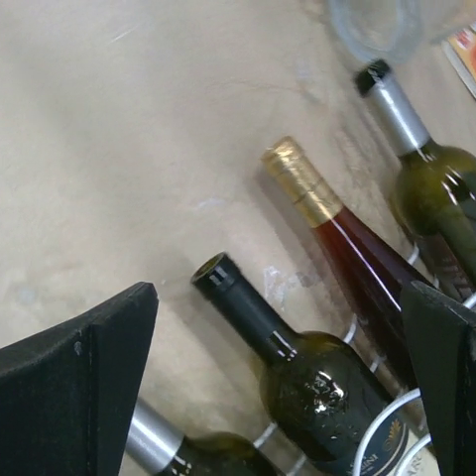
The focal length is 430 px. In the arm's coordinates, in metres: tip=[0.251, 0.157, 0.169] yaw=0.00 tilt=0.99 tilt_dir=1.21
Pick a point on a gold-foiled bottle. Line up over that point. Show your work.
Gold-foiled bottle: pixel (351, 249)
Spot straight below the gripper: (165, 267)
Gap right in the picture ~ 0.121 m
Gap up in the picture ~ 0.012 m
Picture right, in the arm's axes = (cos(yaw), sin(yaw)) = (cos(0.00), sin(0.00)) = (1.000, 0.000)
Picture up, in the arm's axes = (-sin(yaw), cos(yaw)) = (0.000, 1.000)
Move = gap right * picture right + gap up * picture up = 0.121 * (1.000, 0.000) + 0.012 * (0.000, 1.000) = (0.121, 0.012) m
Goal = tip + move = (0.251, 0.157) + (0.121, 0.012) = (0.372, 0.169) m
Distance to move = sqrt(0.121**2 + 0.012**2) = 0.122 m
Lined up to begin with (within 0.02 m)? 0.122 >= 0.02, so no
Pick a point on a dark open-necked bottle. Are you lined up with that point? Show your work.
Dark open-necked bottle: pixel (300, 368)
Spot straight below the gripper: (165, 267)
Gap right in the picture ~ 0.072 m
Gap up in the picture ~ -0.064 m
Picture right, in the arm's axes = (cos(yaw), sin(yaw)) = (cos(0.00), sin(0.00)) = (1.000, 0.000)
Picture up, in the arm's axes = (-sin(yaw), cos(yaw)) = (0.000, 1.000)
Move = gap right * picture right + gap up * picture up = 0.072 * (1.000, 0.000) + (-0.064) * (0.000, 1.000) = (0.072, -0.064) m
Goal = tip + move = (0.251, 0.157) + (0.072, -0.064) = (0.323, 0.093) m
Distance to move = sqrt(0.072**2 + (-0.064)**2) = 0.096 m
Lined up (within 0.02 m)? 0.096 >= 0.02, so no
